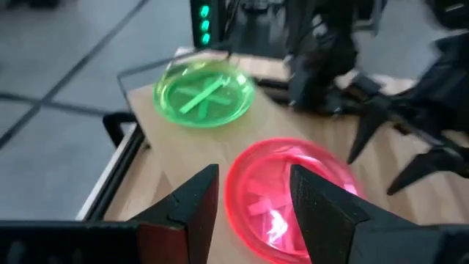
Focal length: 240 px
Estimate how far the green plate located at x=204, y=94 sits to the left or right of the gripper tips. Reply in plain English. It's 0.062 metres left.
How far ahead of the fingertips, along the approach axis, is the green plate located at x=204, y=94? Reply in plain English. Something like 0.276 metres.
